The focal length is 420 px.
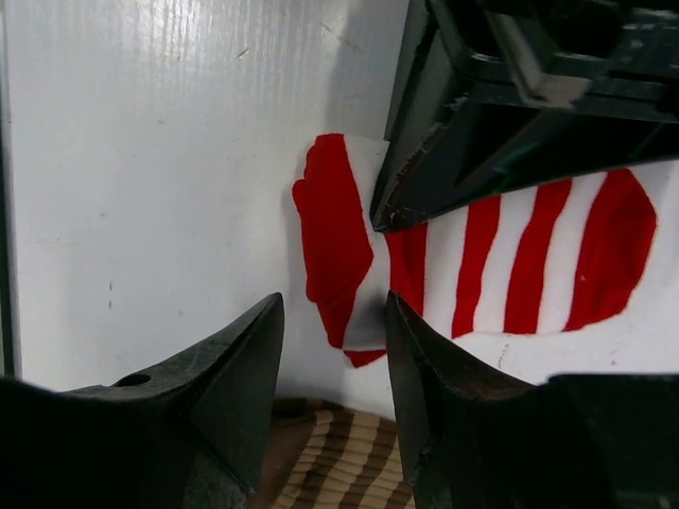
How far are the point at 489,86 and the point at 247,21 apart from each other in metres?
0.102

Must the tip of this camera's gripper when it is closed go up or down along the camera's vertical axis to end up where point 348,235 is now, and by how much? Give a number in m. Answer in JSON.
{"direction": "up", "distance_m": 0.025}

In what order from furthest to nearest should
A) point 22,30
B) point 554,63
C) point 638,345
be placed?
point 638,345 > point 22,30 > point 554,63

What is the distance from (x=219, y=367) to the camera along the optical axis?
8.4cm

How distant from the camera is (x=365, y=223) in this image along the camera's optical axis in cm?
15.6

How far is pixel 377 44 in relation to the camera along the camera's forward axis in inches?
6.25

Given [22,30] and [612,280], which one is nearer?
[22,30]

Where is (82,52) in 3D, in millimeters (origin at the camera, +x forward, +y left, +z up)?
(143, 92, 69)

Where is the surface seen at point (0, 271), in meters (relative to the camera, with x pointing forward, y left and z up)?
(0.158, 0.133, -0.008)

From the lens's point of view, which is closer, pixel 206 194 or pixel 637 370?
pixel 206 194

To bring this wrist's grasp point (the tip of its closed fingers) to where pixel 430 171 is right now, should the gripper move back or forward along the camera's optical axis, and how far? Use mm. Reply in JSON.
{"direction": "back", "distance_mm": 20}

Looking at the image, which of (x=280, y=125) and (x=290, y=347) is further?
(x=290, y=347)

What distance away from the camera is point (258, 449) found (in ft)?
0.361

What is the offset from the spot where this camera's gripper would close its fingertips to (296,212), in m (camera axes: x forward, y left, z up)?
(0.022, 0.016, 0.035)

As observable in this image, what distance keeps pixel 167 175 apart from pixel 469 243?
0.130 meters

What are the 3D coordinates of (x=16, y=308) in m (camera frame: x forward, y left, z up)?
(0.163, 0.131, -0.022)

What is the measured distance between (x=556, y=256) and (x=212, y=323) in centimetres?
15.9

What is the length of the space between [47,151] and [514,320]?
0.210m

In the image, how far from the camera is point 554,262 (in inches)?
7.71

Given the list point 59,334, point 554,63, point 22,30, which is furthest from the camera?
point 59,334

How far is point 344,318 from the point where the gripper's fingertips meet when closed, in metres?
0.012

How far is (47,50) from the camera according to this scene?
0.141m

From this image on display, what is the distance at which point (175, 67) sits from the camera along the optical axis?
5.87 inches

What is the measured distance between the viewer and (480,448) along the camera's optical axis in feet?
0.168

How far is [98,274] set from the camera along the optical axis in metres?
0.164

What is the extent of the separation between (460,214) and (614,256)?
74 mm

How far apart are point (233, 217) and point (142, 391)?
0.355 feet
